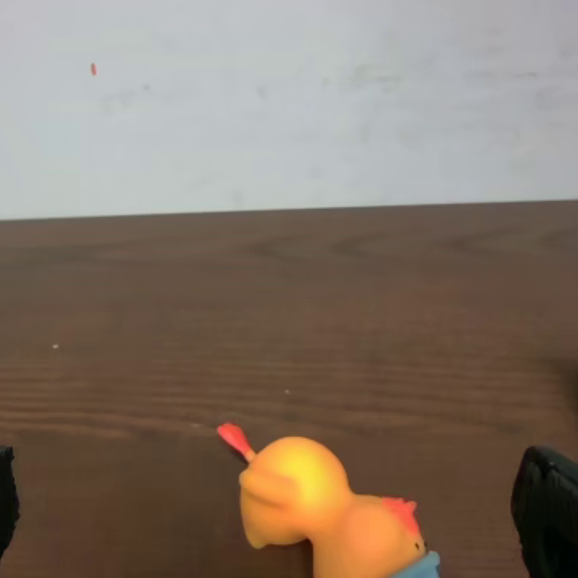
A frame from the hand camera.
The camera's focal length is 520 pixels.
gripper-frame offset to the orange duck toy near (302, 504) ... 21mm to the right, 114mm down, 93mm forward
